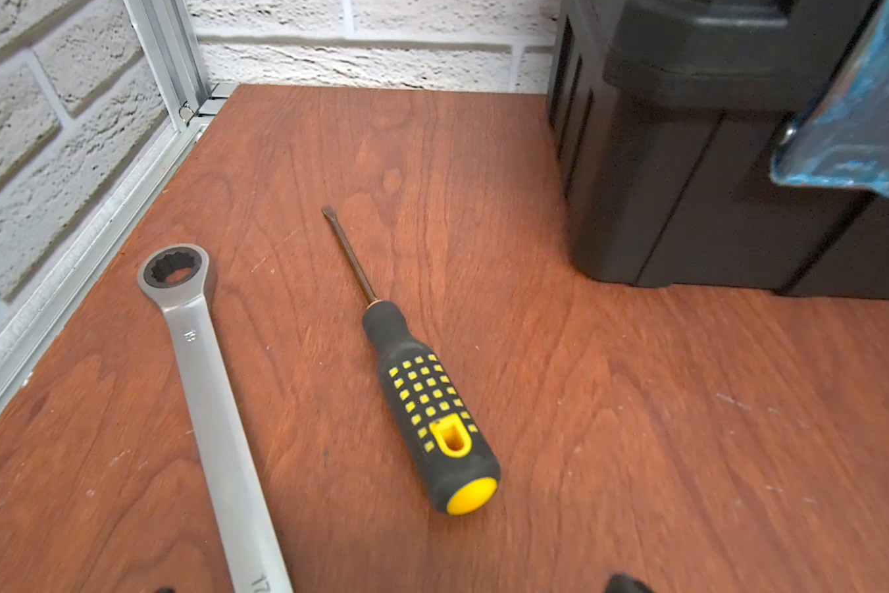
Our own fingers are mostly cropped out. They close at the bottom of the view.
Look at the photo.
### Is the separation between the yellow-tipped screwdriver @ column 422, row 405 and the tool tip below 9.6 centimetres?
yes

